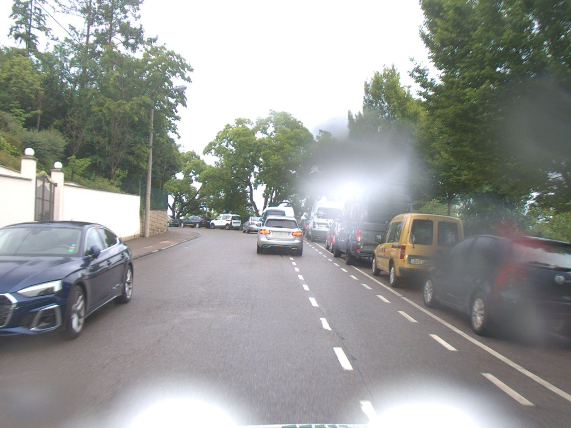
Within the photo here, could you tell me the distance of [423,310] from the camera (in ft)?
33.8

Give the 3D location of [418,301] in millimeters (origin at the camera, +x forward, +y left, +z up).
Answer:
(11534, -2668, -1683)

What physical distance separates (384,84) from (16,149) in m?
16.7

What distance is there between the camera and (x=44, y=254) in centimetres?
795

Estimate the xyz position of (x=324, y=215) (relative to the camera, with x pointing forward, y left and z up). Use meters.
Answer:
(38.43, -2.58, -0.10)

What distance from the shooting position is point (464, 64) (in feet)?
33.1

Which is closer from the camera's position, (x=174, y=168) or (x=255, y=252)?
(x=255, y=252)

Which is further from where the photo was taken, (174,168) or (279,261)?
(174,168)

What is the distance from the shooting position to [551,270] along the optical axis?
727 centimetres

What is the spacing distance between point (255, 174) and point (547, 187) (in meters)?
56.9

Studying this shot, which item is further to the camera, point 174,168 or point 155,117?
point 174,168

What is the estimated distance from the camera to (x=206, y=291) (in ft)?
38.8

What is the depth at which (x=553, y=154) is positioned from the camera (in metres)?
10.4

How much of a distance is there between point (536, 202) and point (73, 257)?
911cm

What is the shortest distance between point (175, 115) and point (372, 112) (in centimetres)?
1428

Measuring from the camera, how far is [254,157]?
67.6 meters

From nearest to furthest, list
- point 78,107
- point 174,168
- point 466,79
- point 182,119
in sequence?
1. point 466,79
2. point 78,107
3. point 182,119
4. point 174,168

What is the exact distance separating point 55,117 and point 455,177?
2429cm

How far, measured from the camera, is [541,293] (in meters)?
7.26

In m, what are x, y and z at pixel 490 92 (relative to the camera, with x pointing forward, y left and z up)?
(9.42, -3.38, 1.90)

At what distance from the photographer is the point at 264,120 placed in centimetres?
6898

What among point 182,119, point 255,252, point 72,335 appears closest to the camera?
point 72,335

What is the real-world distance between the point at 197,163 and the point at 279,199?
13.3 meters
